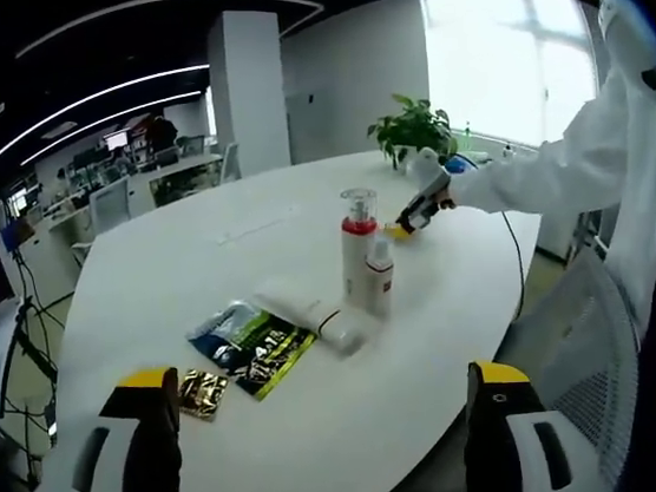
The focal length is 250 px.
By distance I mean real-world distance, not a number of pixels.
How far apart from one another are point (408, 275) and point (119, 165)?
4.03m

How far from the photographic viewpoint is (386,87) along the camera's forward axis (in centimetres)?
237.9

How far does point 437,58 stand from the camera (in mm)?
1835

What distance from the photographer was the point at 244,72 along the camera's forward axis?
232.4 cm

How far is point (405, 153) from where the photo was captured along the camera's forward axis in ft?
3.21

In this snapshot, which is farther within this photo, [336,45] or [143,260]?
[336,45]

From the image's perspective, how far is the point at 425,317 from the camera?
336 millimetres

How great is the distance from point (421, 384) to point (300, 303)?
19.6cm

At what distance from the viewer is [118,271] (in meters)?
0.48

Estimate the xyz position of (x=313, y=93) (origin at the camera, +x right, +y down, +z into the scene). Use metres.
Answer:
(-0.191, -2.193, 3.138)

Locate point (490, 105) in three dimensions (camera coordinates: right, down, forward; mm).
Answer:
(1526, -1322, 1709)

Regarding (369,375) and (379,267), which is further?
(379,267)

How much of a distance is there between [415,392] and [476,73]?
2.64 m

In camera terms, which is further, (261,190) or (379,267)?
(261,190)

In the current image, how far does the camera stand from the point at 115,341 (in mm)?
293

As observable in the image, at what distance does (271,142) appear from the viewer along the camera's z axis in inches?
114.54

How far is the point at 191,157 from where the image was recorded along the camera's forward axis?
267.7 centimetres

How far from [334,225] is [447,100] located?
2.31 m

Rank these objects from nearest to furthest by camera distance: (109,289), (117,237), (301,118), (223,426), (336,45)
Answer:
(223,426) < (109,289) < (117,237) < (336,45) < (301,118)

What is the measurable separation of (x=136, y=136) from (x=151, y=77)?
123.0 centimetres

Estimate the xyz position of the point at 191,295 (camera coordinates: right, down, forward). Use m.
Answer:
(-0.249, 0.089, 0.406)

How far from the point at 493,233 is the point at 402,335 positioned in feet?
1.42

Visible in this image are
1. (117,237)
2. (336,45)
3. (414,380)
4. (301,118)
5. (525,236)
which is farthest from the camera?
(301,118)
